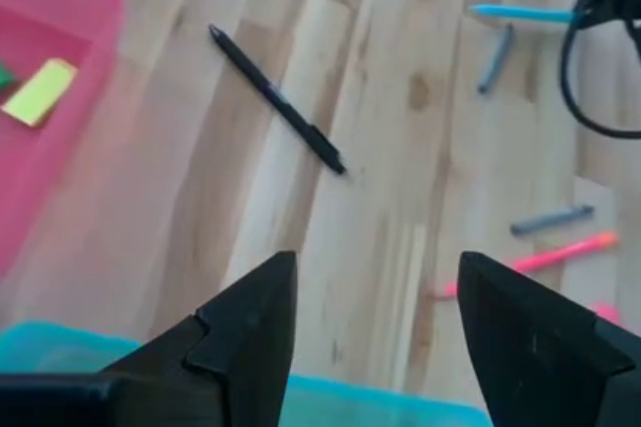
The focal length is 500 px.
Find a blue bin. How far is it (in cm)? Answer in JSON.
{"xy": [349, 424], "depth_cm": 31.5}
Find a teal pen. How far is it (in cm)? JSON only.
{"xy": [556, 16], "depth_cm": 48.7}
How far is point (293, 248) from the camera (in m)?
0.339
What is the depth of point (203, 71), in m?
0.358
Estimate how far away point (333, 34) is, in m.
0.405
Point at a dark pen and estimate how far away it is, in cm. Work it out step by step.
Location: (304, 129)
Edges: (210, 25), (344, 171)
Size in pixels = √((344 − 210)² + (171 − 25)²) = 198 px
Actual size ≈ 14.5 cm
Distance = focal length × actual size ÷ size in pixels = 500 × 14.5 ÷ 198 = 36.6 cm
